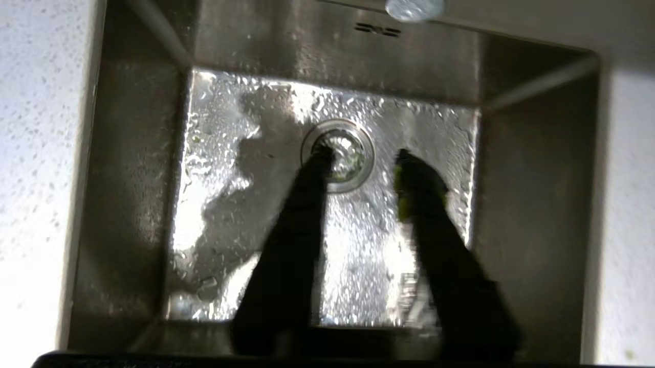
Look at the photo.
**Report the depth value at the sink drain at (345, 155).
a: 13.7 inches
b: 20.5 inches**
b: 20.5 inches

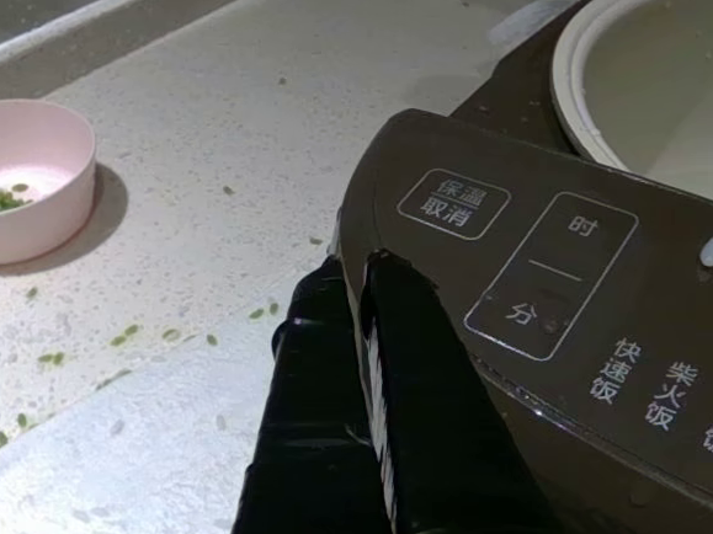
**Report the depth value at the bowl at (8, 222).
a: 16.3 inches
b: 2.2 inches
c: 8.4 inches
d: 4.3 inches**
a: 16.3 inches

